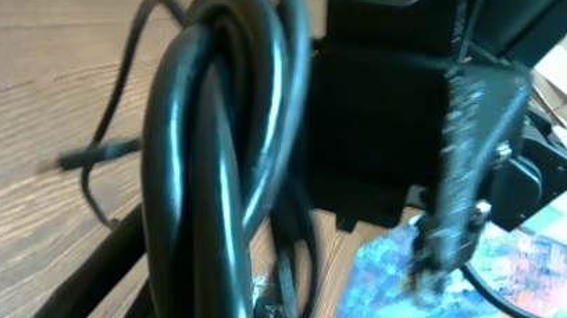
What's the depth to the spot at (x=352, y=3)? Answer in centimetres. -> Around 16.0cm.
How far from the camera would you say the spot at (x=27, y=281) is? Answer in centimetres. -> Somewhere near 40.5cm.
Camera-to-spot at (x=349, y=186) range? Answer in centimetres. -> I'd say 18.4cm.
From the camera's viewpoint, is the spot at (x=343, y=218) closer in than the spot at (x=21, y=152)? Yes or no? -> yes
